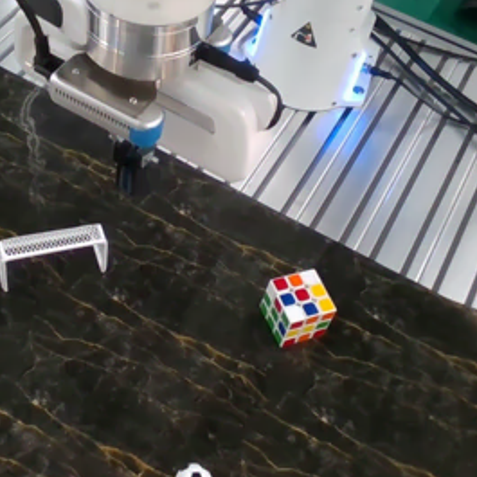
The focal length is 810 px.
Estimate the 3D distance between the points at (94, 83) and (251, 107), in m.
0.12
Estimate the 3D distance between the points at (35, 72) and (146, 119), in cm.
10.0
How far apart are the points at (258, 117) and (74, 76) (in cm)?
14.4
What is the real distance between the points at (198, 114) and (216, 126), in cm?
1.5
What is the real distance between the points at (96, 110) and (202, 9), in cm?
13.8
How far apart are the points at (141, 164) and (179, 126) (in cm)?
8.1
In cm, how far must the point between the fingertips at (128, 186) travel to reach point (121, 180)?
1.8
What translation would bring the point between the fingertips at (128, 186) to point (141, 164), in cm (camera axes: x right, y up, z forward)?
1.3, 1.5, -4.5
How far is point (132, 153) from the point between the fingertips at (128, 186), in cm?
5.6
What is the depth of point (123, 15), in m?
0.48
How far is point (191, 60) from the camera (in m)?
0.53
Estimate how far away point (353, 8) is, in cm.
100.4
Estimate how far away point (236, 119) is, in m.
0.53
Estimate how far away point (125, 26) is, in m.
0.49
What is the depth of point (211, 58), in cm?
52.9
